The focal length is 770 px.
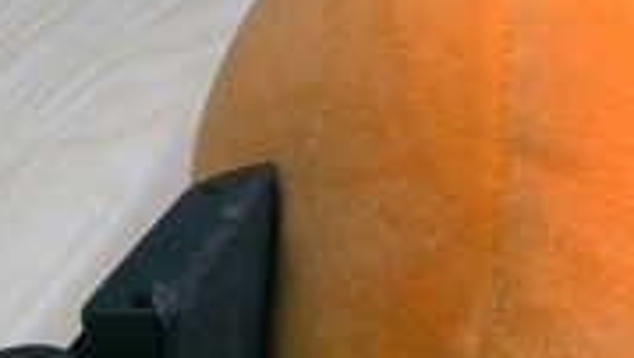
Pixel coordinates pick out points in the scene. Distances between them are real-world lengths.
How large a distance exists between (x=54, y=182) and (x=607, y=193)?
0.532ft

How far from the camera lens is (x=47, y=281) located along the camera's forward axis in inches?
7.35

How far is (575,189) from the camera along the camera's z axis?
0.071 meters

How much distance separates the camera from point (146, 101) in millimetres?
225

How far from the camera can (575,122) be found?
2.86 inches

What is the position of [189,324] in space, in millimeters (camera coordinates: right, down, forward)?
(-11, 12, 69)

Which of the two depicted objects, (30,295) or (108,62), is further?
(108,62)

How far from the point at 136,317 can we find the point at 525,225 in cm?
3.5

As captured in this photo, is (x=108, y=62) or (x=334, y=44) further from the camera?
(x=108, y=62)

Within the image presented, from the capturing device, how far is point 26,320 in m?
0.180

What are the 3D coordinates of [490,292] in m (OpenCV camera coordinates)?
(0.016, 0.011, 0.070)

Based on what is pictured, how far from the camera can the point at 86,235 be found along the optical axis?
0.640ft

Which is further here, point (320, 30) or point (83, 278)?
point (83, 278)

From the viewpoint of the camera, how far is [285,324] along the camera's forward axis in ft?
0.280

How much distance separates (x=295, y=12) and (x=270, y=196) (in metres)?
0.024

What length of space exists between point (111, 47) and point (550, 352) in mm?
195

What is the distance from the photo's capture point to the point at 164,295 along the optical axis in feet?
0.224
